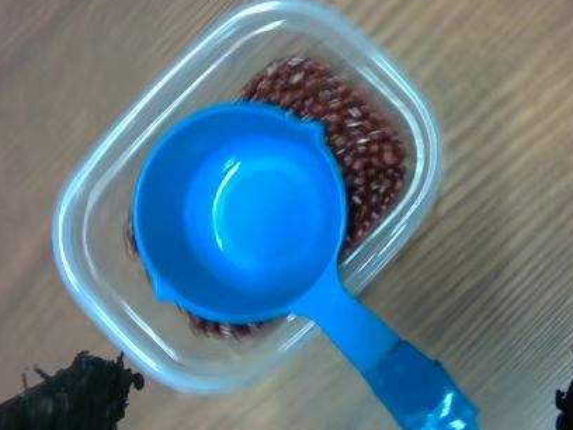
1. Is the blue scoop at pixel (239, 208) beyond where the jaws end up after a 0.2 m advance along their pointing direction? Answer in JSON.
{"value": false}
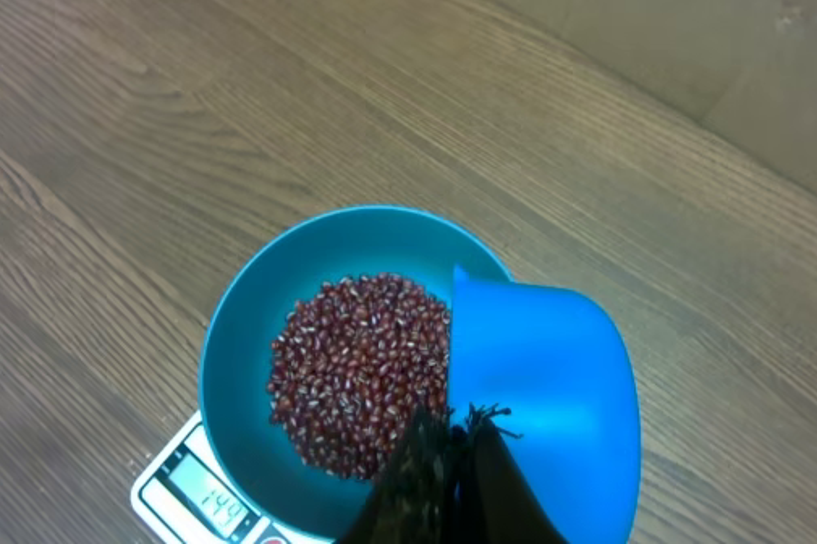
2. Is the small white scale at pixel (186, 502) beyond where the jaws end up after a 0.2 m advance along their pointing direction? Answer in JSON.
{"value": false}
